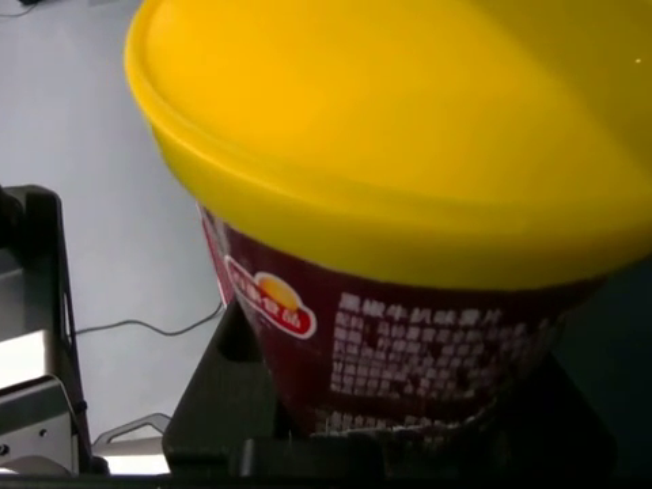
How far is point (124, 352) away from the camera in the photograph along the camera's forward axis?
3.809 ft

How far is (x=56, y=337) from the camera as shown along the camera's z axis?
0.438m

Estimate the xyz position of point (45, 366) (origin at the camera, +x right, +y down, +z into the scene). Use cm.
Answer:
(-26.4, 11.4, 41.5)

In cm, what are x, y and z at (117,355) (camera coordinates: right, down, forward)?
(-54.6, 29.0, 115.9)

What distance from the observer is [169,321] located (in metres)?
1.166

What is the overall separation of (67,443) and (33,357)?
0.282 ft

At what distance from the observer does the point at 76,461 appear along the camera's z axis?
398 millimetres

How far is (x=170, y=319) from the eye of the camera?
3.823ft

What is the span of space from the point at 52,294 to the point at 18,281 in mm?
40

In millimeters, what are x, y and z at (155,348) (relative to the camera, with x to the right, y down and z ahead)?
(-444, 271, 1155)

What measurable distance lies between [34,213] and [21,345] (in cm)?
16.7

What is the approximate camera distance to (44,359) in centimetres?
41.8

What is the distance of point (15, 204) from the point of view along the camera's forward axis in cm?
50.3

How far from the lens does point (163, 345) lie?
115.7 cm

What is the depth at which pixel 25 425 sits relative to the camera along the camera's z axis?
41.1cm
